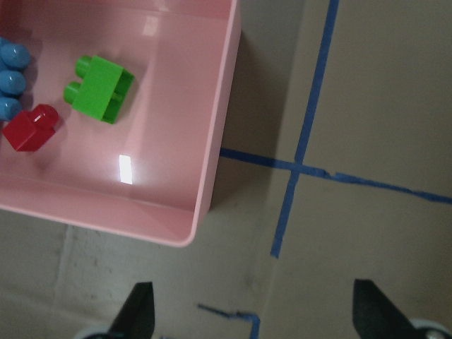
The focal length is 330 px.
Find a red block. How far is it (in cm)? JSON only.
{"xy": [27, 132], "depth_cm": 37.1}
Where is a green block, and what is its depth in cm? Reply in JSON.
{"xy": [99, 97], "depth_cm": 35.2}
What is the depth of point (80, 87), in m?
0.355
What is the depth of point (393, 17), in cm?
34.0
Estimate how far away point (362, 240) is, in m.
0.355
